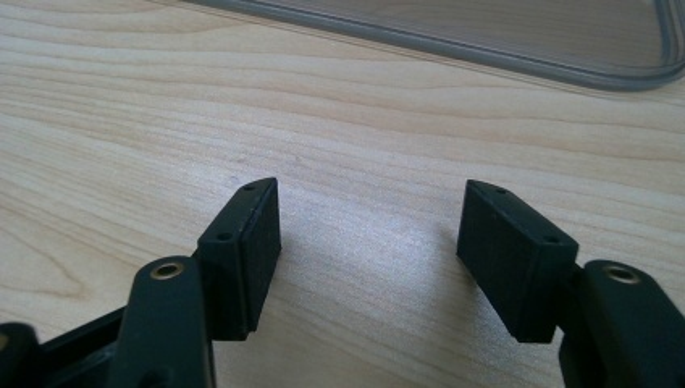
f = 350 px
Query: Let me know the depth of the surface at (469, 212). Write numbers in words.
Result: four inches
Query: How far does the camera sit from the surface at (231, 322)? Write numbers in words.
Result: three inches
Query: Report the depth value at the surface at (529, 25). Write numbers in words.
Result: six inches
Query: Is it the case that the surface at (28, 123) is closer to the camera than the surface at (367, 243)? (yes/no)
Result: no
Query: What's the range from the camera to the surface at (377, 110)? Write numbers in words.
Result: five inches
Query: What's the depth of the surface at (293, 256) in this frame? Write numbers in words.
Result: four inches
